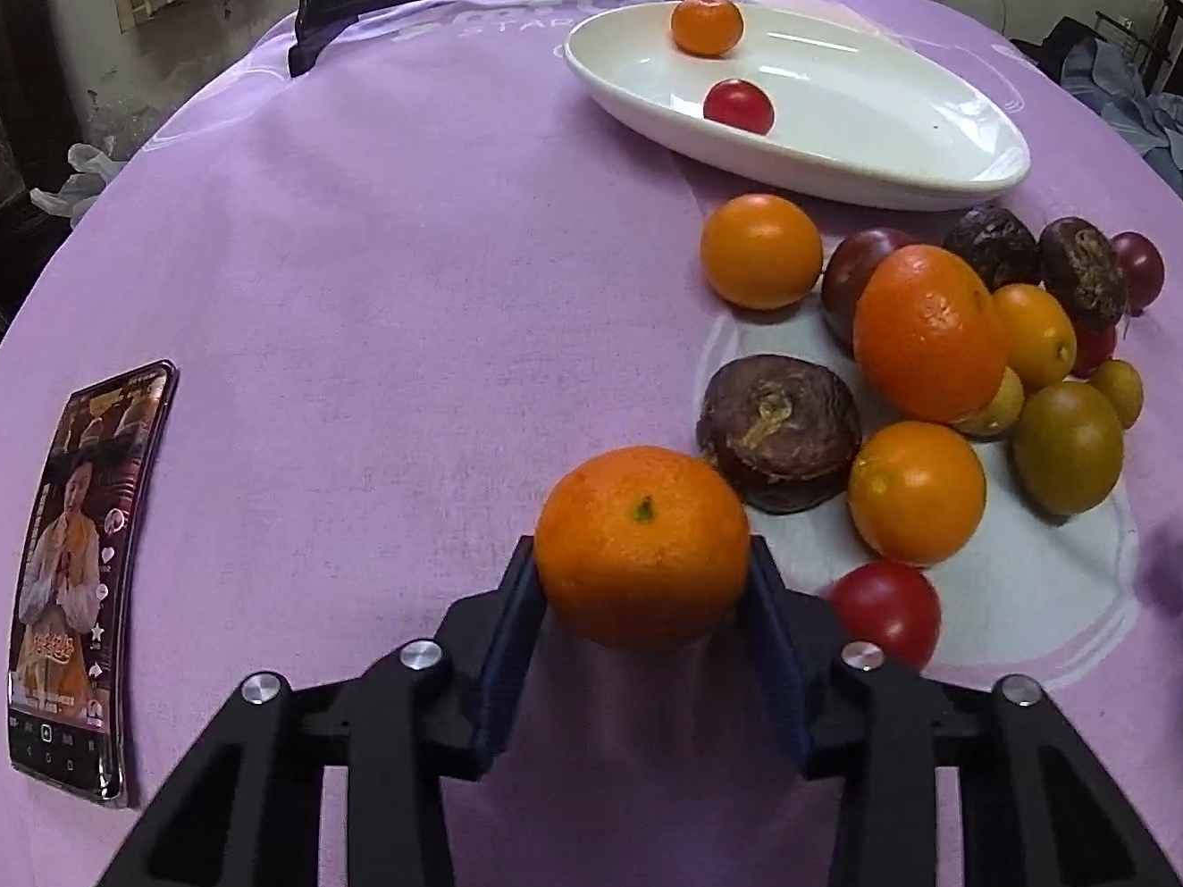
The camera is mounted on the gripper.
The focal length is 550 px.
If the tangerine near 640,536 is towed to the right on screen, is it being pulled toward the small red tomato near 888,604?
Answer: Yes
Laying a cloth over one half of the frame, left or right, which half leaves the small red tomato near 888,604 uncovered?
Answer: Left
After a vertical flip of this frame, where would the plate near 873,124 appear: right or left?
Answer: Right
